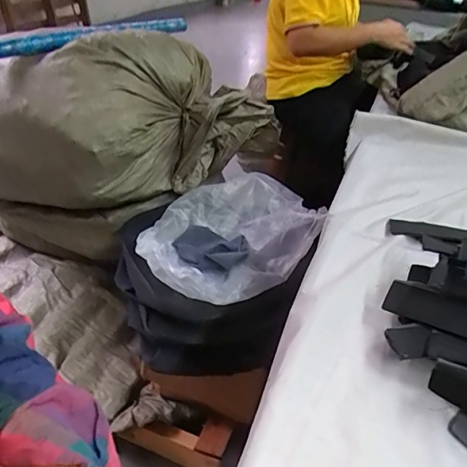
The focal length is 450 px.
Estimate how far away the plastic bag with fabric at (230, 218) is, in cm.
104.2
